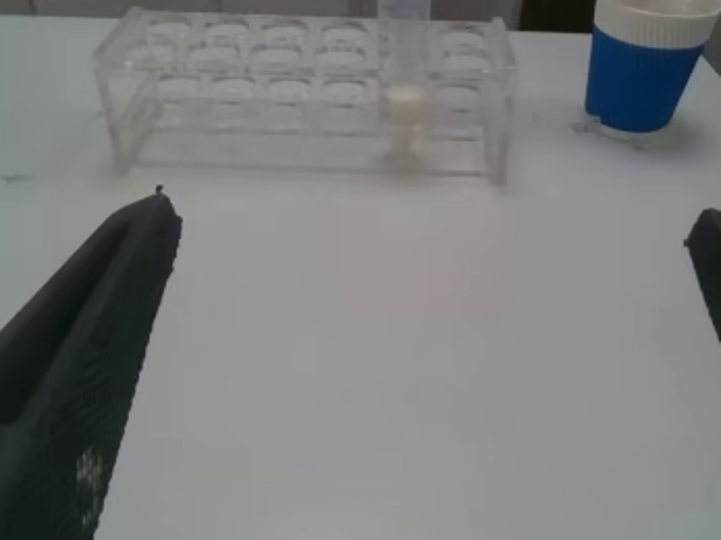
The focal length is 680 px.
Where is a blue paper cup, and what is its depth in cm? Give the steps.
Pixel: (647, 46)
Edges: (592, 51), (694, 61)
Size in the image = √((694 - 592)² + (61 - 51)²) = 102 px
Actual size ≈ 6.1 cm
Distance from the camera = focal length × actual size / size in the image = 680 × 6.1 / 102 = 40.7 cm
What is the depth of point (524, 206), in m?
0.40
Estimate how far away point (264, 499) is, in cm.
25.1
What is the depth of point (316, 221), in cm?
37.9
